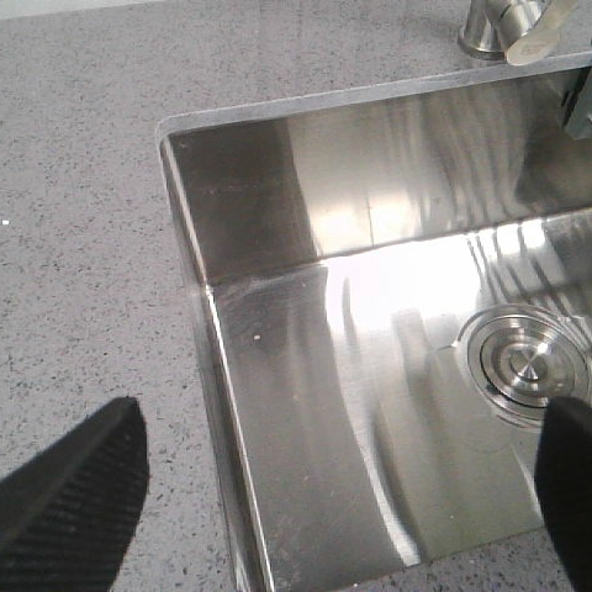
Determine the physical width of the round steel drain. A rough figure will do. 11 centimeters
